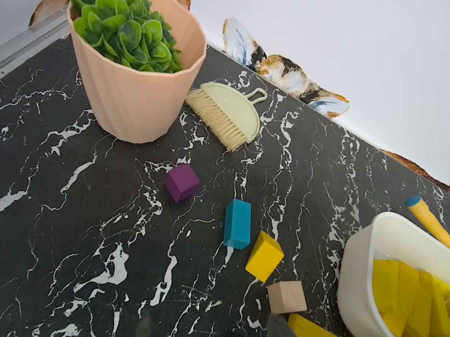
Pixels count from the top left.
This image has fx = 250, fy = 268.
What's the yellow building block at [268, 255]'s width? 34mm
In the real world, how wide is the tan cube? 39mm
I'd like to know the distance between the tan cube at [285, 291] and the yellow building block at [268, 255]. 41mm
